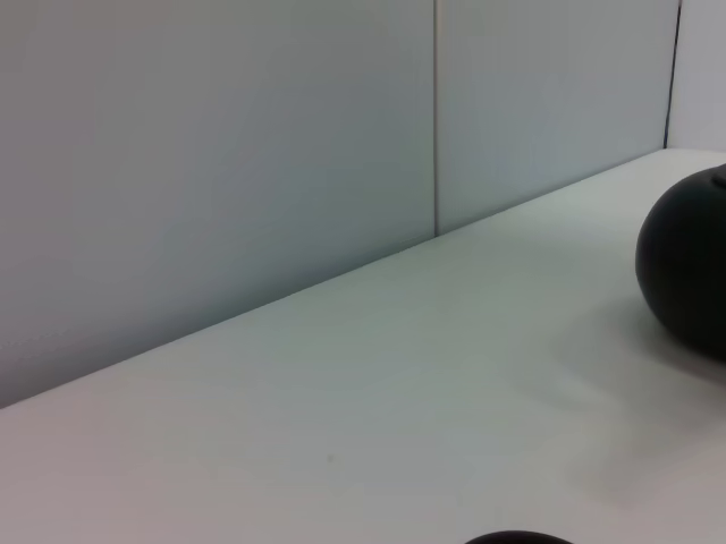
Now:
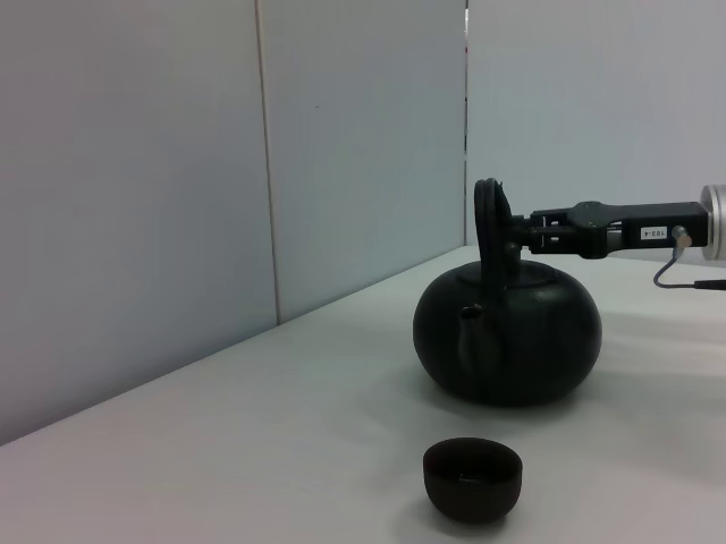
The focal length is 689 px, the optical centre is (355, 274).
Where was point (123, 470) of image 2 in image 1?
[246, 416]
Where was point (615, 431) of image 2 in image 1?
out of view
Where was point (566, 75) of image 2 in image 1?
out of view
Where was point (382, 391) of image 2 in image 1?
[585, 334]
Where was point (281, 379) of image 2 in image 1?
[445, 306]
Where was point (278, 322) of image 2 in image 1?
[436, 233]
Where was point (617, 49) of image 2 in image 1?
out of view
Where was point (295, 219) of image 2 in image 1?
[464, 103]
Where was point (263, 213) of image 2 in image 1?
[426, 94]
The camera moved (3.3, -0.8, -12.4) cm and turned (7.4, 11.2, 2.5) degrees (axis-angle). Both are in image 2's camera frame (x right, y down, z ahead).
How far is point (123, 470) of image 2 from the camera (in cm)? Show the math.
Match in image 1: (246, 416)
Lens distortion: small
With the camera's turn undone = (246, 416) rotated by (-7.4, -11.2, -2.5) degrees = (104, 531)
Disparity in y = 531 - 470 = 61 px
Pixels from centre = 531 - 274 = 257 px
Depth = (focal length × move down - pixels from centre × move ahead) / disparity = (689 × (-0.8) - 257 × (-12.4)) / 61 = (-551.2 - (-3186.8)) / 61 = 2635.6 / 61 = 43.2 cm
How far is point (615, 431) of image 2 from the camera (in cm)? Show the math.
Match in image 1: out of view, so can't triangulate
Depth by eye ≈ 44.5 cm
